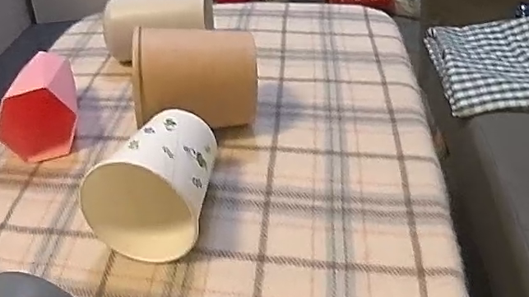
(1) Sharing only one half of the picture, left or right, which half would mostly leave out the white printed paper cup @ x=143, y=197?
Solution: right
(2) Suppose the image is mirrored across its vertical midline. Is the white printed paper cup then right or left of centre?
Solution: right
